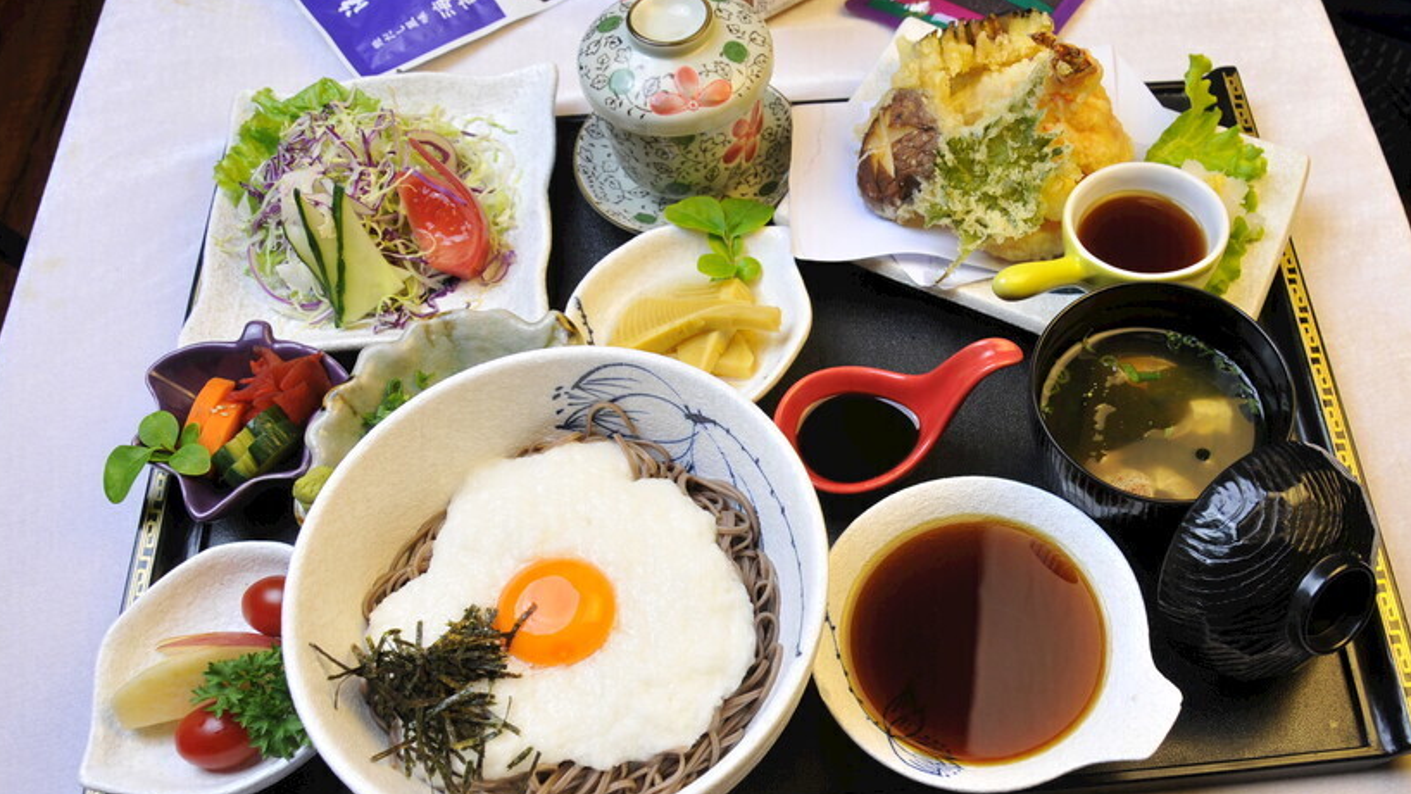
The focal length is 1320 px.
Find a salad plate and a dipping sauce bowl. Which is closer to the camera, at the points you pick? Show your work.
Salad plate: pixel (445, 116), depth ≈ 66.7 cm
Dipping sauce bowl: pixel (989, 641), depth ≈ 50.4 cm
Depths: 50.4 < 66.7
Closer: dipping sauce bowl
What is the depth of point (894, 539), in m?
0.516
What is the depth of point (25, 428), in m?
0.588
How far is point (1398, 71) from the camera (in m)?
0.858
